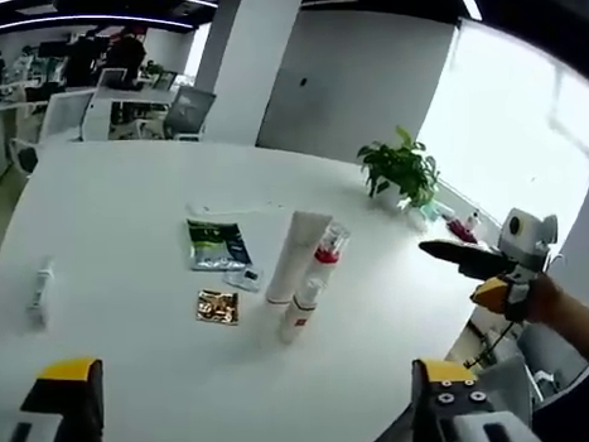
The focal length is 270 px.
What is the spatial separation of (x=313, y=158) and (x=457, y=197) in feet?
5.038

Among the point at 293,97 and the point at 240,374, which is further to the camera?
the point at 293,97

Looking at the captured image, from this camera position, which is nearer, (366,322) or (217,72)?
(366,322)

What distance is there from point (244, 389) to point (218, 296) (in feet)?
0.540

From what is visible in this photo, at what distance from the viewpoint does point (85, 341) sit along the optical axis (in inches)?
9.37

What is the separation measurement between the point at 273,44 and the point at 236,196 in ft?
8.720

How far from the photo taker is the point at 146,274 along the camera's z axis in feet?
1.256

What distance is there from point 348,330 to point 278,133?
3.612 metres

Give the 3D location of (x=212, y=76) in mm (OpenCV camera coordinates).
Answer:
(-841, -1612, 2521)

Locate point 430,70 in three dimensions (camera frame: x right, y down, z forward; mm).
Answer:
(1434, -1547, 2143)

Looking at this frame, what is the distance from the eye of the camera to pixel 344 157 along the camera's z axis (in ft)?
9.898

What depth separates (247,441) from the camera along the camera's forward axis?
223mm

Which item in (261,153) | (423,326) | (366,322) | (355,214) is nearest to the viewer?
(366,322)

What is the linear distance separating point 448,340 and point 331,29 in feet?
12.159

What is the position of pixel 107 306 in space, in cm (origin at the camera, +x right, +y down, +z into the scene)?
(-26.8, 12.0, 30.0)

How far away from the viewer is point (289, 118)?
11.643ft

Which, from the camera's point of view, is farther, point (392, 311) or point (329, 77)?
point (329, 77)

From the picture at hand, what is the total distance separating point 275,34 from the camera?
2.487m

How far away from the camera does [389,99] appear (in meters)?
2.531

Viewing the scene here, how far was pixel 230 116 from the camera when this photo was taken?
2.818 meters

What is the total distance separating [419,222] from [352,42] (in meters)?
2.734

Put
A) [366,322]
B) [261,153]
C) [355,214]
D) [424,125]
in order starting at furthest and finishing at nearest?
[424,125] > [261,153] > [355,214] > [366,322]

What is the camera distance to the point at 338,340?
412 millimetres
